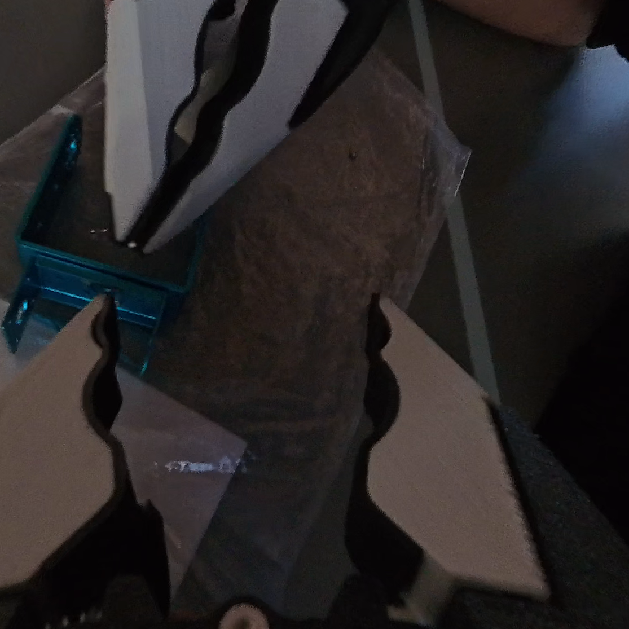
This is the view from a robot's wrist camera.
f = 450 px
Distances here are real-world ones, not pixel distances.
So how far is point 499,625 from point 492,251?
About 231 millimeters.
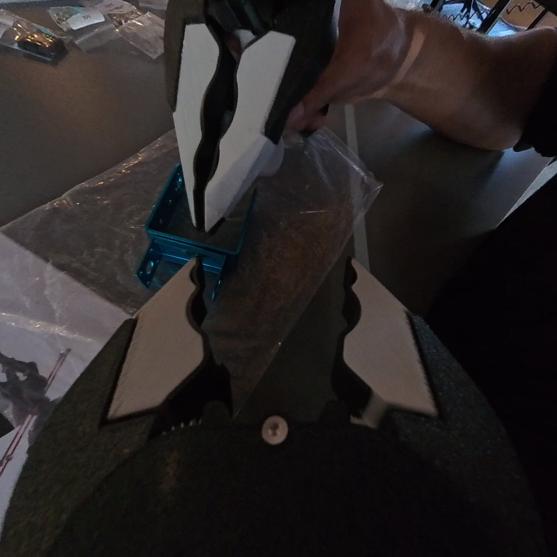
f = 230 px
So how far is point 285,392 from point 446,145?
About 357 millimeters.
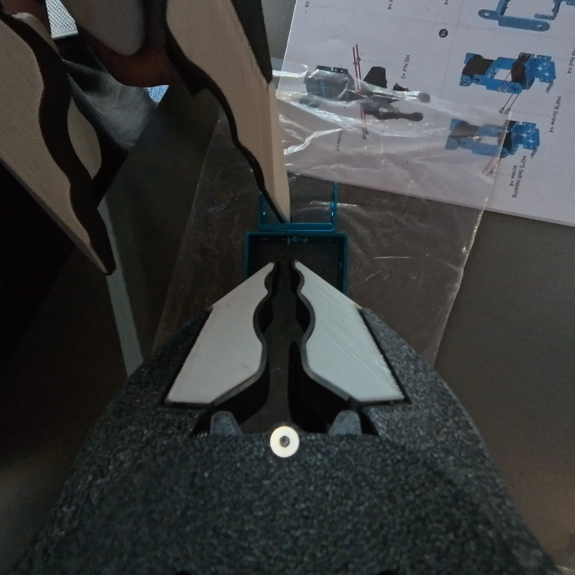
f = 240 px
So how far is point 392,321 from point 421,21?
About 188 millimeters.
